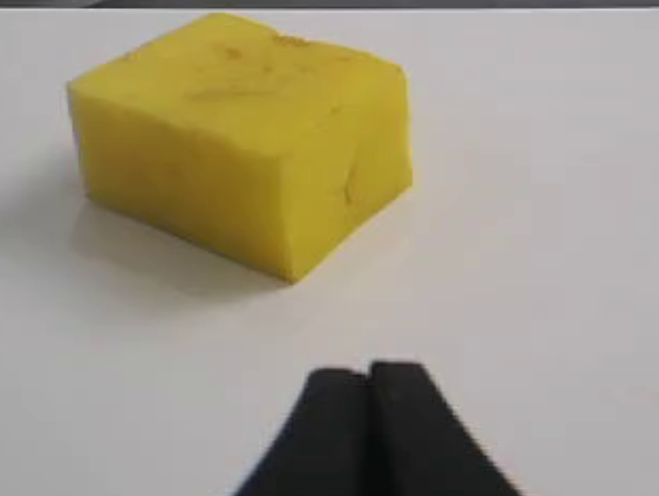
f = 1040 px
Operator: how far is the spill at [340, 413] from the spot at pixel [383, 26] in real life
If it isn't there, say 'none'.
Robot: none
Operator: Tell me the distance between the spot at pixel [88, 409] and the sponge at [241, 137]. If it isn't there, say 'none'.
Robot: 0.120 metres
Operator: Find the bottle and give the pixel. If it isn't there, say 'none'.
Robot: none
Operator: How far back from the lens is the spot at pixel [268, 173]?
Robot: 0.411 metres
